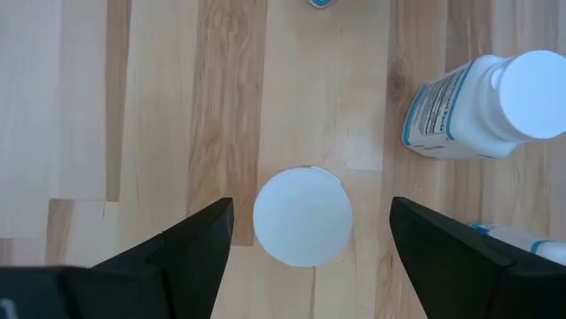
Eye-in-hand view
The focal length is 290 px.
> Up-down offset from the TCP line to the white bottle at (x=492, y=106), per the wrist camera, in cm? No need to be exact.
3 centimetres up
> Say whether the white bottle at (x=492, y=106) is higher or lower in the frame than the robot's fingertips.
higher
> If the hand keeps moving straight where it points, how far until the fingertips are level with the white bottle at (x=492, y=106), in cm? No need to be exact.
~3 centimetres
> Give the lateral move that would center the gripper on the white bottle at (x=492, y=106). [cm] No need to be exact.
8 centimetres to the right
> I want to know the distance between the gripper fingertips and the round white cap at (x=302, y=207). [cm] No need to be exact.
~2 centimetres
